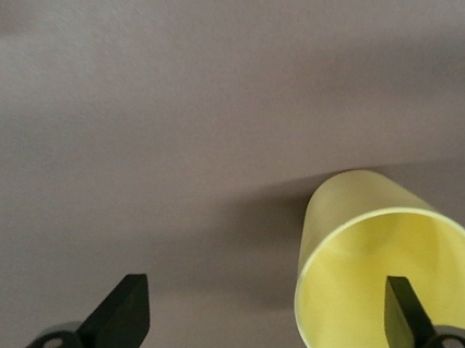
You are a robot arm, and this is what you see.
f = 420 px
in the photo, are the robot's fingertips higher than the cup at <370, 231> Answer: No.
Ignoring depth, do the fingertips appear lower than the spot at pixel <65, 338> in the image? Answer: No.
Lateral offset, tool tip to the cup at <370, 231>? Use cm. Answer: 5.4 centimeters to the right.
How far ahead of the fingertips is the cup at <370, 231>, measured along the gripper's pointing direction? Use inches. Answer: Still 2.9 inches.
